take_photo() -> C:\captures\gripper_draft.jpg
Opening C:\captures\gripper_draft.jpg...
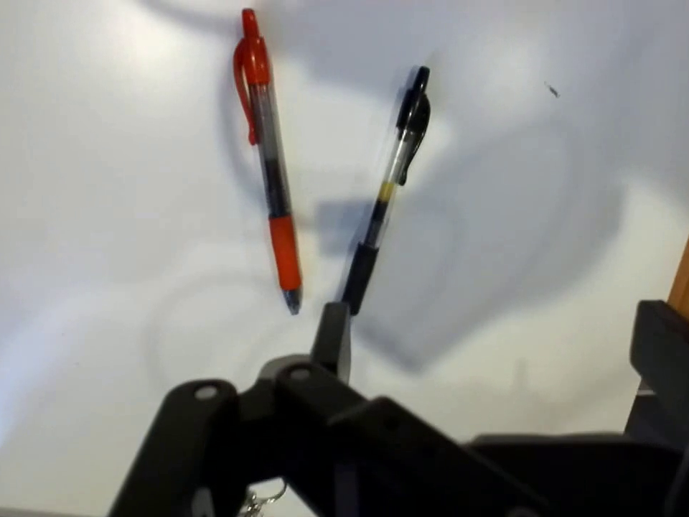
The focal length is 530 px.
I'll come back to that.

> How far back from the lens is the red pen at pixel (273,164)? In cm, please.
~24.2 cm.
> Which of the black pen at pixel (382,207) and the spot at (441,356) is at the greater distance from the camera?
The spot at (441,356).
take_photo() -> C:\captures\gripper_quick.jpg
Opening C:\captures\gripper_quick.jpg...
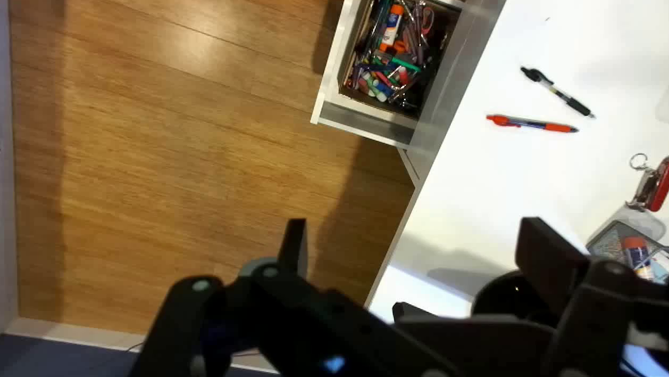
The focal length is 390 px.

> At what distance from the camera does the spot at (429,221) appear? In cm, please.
~65.6 cm.
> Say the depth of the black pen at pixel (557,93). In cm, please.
~56.4 cm.
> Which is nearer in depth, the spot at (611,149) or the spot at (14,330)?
The spot at (611,149).
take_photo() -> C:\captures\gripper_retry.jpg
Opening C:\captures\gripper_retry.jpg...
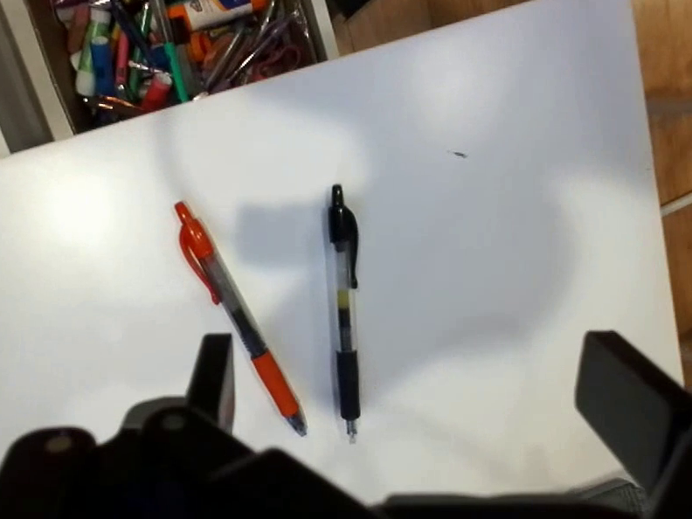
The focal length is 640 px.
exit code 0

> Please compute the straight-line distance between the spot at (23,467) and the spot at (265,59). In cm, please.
~57.6 cm.
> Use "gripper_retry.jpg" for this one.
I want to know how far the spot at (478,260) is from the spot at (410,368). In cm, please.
~6.9 cm.
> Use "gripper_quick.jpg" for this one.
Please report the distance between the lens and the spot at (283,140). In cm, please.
~135.0 cm.
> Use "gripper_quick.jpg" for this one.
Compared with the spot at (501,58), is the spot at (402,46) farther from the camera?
Yes.
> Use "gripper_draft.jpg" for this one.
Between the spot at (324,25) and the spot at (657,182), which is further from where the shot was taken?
The spot at (657,182).
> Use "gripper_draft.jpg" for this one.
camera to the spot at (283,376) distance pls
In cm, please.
~11.6 cm.
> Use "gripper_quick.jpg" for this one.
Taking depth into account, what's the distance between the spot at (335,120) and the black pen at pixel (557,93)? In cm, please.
~44.1 cm.
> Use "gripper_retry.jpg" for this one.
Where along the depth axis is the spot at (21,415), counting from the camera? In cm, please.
~31.5 cm.
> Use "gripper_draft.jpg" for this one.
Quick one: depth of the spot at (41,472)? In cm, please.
~30.3 cm.
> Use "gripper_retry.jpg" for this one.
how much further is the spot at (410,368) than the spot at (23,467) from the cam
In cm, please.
~26.1 cm.
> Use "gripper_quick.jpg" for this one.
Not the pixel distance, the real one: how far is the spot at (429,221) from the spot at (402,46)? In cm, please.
~41.5 cm.
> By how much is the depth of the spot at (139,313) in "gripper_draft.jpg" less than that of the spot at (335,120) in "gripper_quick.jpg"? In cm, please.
59.3 cm.
